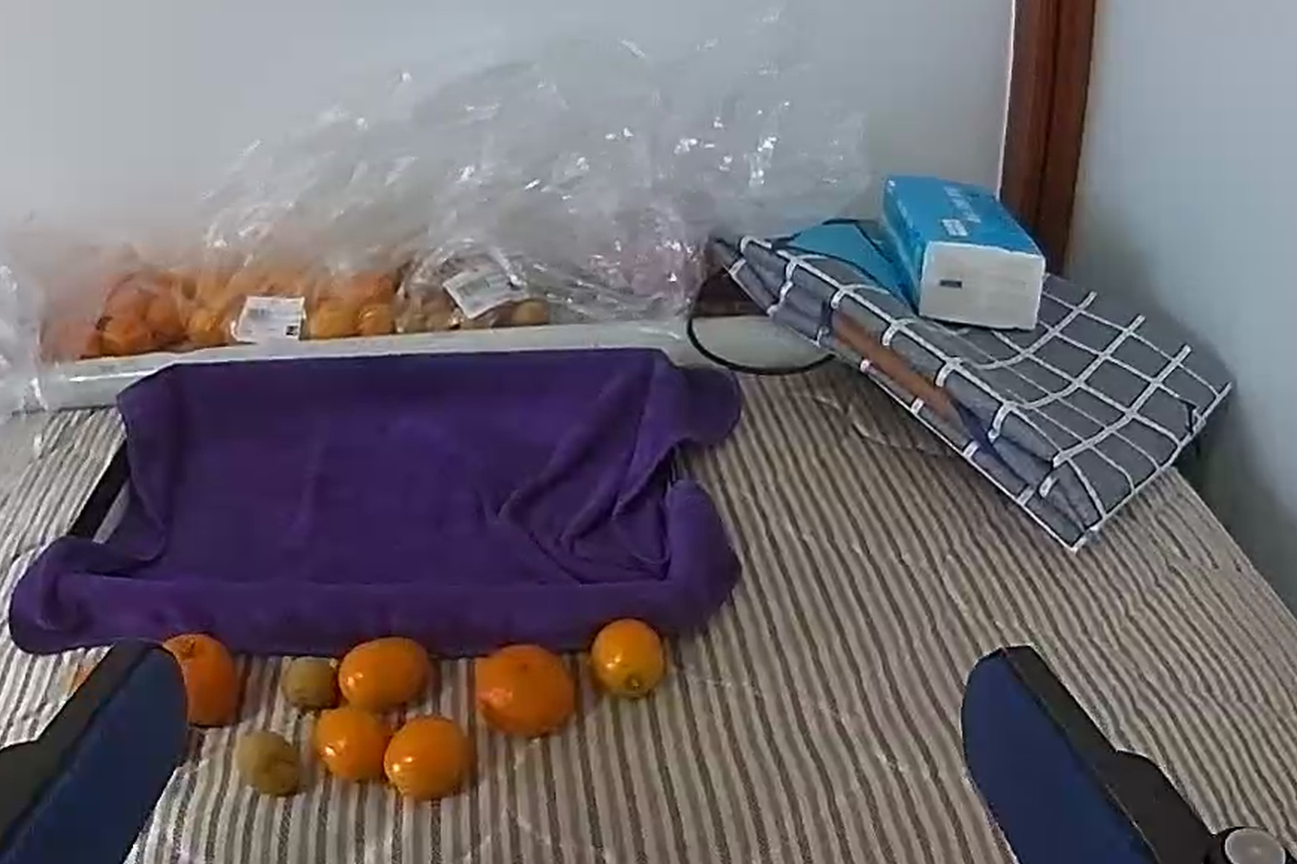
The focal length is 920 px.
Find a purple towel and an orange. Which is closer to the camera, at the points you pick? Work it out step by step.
Purple towel: at (460, 504), depth: about 50.5 cm
Orange: at (519, 686), depth: about 37.1 cm
Comparison: 37.1 < 50.5
Closer to the camera: orange
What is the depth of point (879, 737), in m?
0.367
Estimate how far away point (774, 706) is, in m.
0.387
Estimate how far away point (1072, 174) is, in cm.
71.5
